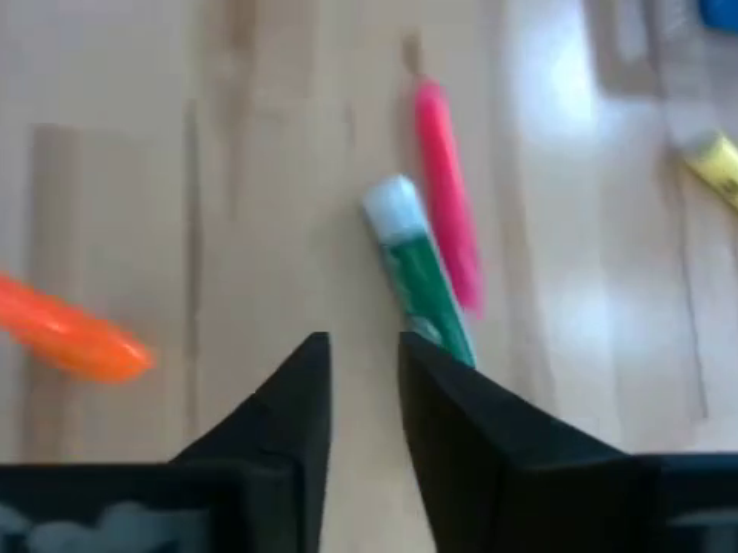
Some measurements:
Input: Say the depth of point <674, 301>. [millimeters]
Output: Approximately 241 mm.
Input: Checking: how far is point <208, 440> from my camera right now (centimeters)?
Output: Approximately 6.1 cm.
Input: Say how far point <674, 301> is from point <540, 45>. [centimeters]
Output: Approximately 13.1 cm.
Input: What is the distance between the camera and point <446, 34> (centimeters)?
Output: Approximately 19.9 cm.
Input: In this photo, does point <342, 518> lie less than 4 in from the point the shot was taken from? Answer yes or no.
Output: No.
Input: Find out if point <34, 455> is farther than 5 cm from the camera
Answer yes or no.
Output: Yes.
